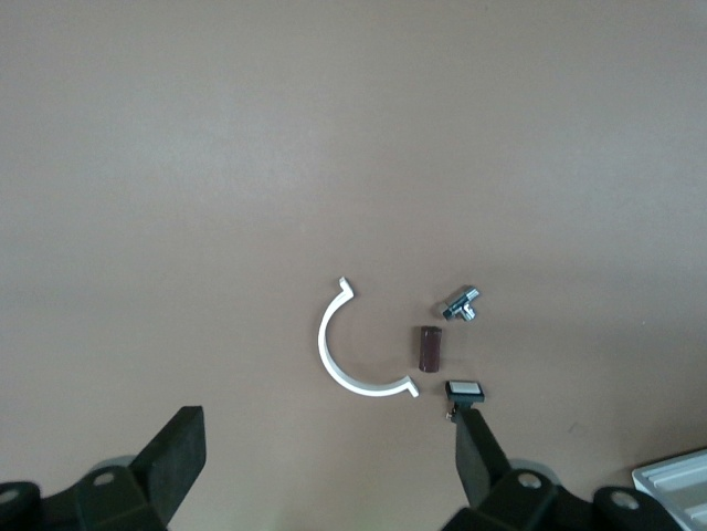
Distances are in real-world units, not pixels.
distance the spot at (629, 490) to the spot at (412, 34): 580 millimeters
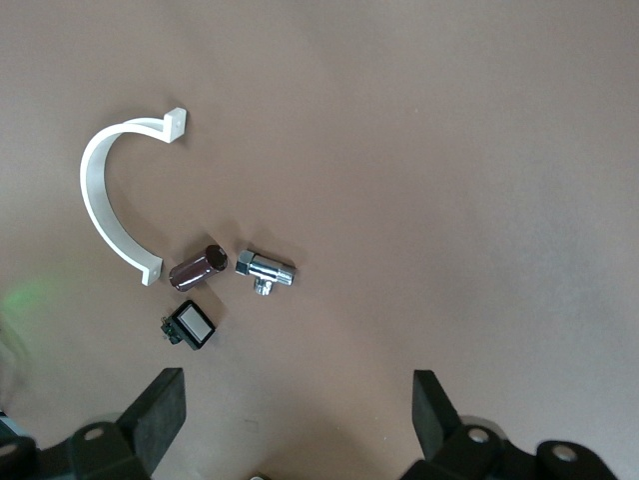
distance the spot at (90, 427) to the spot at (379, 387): 376 millimeters
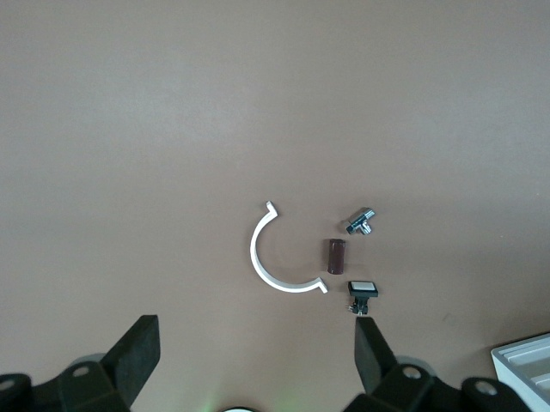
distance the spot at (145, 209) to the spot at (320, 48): 426 millimeters
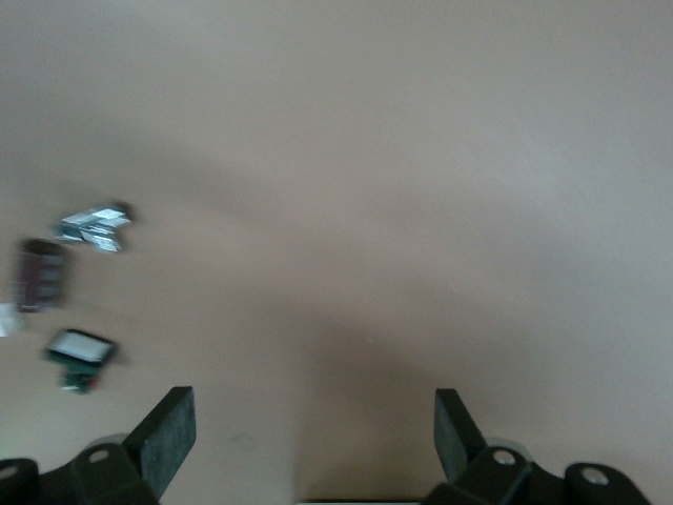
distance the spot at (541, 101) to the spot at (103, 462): 361 millimeters
